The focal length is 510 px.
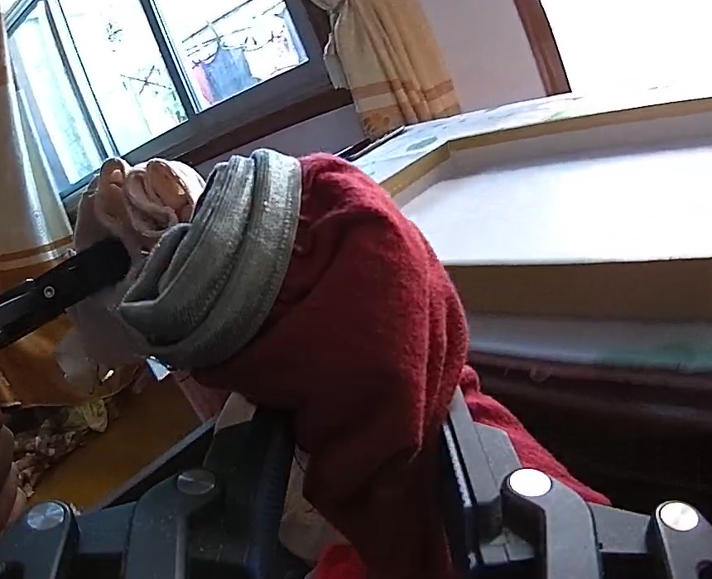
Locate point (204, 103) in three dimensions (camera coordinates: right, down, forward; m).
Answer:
(-0.507, -0.609, 1.547)

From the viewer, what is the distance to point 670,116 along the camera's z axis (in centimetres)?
29.8

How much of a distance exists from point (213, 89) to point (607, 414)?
162.3 centimetres

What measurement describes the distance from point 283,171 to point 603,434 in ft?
0.42

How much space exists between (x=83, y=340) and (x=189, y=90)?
1.54m

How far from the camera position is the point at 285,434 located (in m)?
0.10

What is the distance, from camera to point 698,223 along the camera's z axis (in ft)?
0.64

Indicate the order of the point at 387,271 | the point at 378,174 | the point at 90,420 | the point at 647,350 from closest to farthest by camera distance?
the point at 387,271 → the point at 647,350 → the point at 378,174 → the point at 90,420

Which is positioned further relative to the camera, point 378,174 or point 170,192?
point 378,174

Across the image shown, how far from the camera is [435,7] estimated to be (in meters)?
1.06

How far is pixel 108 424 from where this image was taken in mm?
1849

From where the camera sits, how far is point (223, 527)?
0.245 ft

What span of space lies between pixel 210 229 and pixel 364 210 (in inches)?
1.19

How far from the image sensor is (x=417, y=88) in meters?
1.10

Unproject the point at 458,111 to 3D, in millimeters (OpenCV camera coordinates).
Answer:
(250, -430, 1161)

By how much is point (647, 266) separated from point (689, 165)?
0.16 metres

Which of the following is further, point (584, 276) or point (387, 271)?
point (584, 276)

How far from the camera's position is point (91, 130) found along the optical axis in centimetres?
177.6

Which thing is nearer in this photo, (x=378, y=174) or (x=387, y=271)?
(x=387, y=271)

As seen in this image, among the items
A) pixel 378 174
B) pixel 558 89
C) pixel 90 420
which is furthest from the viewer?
pixel 90 420

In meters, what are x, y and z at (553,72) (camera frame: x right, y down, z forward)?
(0.467, -0.505, 1.051)

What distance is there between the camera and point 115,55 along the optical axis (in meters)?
1.59

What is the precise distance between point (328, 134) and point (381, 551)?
1256 mm
